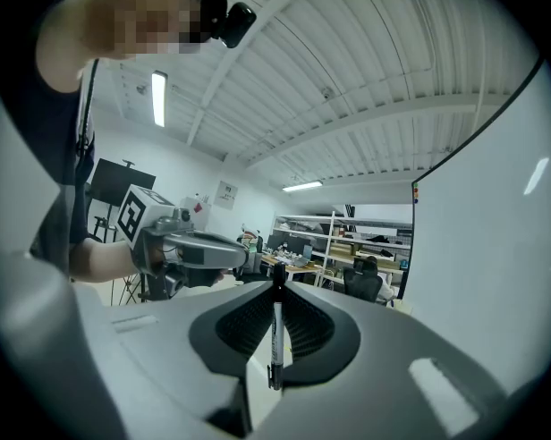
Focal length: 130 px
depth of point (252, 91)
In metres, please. about 1.290 metres
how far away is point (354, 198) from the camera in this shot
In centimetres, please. about 300.3 centimetres
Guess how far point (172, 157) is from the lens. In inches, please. about 88.8 inches
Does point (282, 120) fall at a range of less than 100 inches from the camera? yes
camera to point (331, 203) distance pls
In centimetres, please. about 350.3 centimetres
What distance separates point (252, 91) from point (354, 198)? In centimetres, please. about 303.5 centimetres
